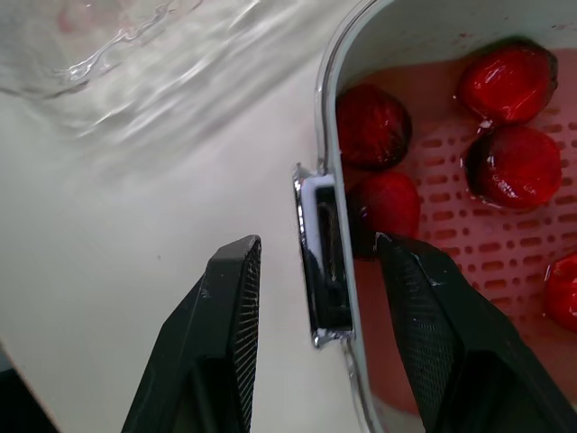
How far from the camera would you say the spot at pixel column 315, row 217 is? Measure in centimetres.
9.1 cm
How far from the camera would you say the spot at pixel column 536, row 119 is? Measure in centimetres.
14.5 cm
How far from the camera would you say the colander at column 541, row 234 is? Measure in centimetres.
14.4 cm
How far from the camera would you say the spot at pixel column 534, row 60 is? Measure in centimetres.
12.9 cm
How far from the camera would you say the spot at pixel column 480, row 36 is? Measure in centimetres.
12.9 cm
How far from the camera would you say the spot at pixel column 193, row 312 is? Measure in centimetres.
6.5 cm
